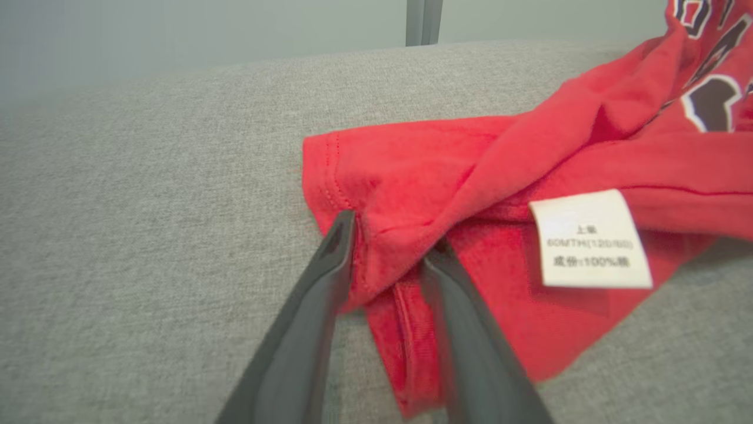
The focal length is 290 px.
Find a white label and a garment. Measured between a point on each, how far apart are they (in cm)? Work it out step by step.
White label: at (589, 240), depth ≈ 7.8 cm
Garment: at (642, 128), depth ≈ 11.4 cm
Gap in the image plane ≈ 6.5 cm
Depth gap = 11.4 - 7.8 = 3.6 cm
Total distance = √(gap in the image plane² + depth gap²) = √(6.5² + 3.6²) = 7.4 cm
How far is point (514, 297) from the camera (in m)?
0.086
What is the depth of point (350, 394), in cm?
8.4
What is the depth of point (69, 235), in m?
0.124
